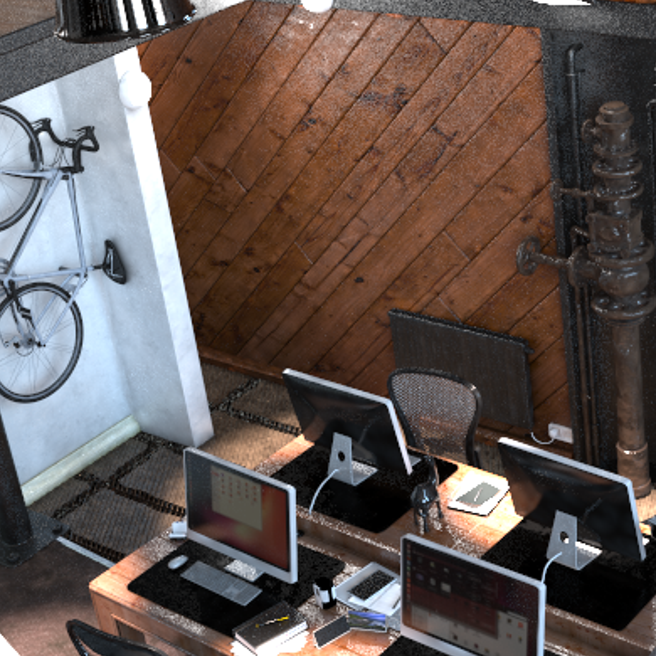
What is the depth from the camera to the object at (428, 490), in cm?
730.1
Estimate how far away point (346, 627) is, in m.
6.595
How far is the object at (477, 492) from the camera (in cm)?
748.9
